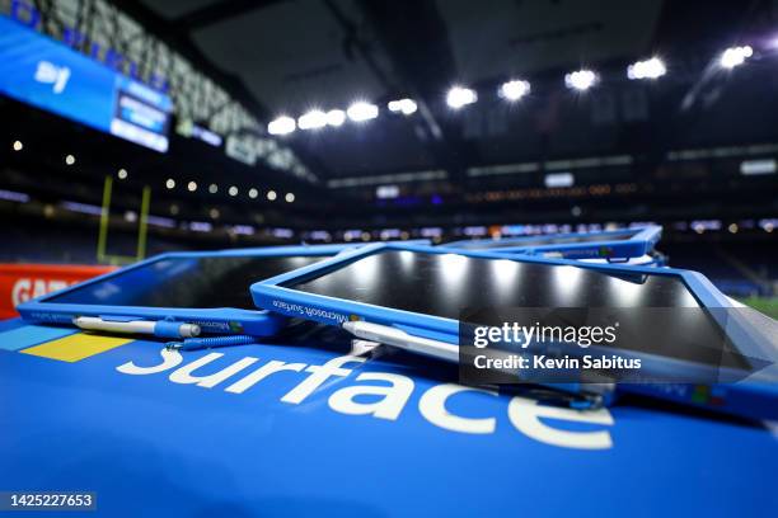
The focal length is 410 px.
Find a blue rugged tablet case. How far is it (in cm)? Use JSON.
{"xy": [449, 328], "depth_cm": 18.6}
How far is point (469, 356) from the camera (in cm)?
17.8
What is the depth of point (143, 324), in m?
0.260
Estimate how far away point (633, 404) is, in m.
0.166
